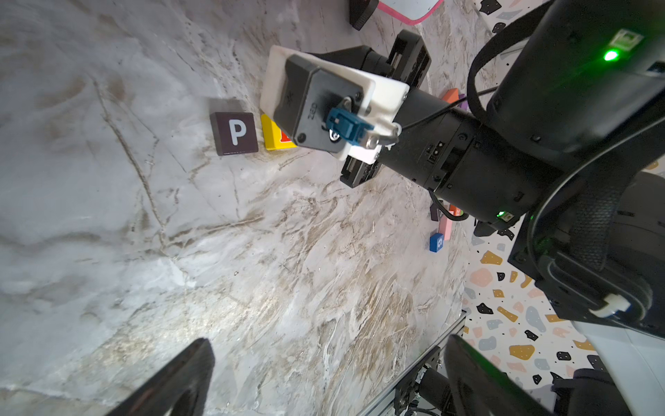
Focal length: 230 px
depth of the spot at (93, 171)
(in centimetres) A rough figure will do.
14 cm
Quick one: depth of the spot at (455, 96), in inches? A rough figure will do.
17 in
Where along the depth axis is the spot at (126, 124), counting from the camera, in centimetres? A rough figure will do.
15 cm
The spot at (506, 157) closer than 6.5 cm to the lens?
no
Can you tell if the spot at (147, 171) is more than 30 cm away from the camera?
no
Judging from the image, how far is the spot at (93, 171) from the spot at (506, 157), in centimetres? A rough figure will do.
25 cm
